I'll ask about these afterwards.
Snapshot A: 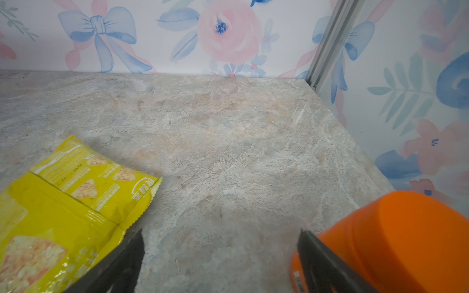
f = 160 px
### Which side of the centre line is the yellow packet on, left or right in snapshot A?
Left

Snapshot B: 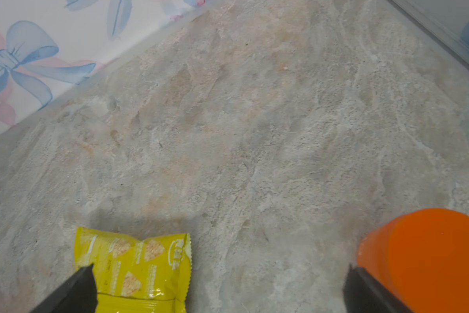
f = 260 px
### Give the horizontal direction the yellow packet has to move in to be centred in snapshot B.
Right

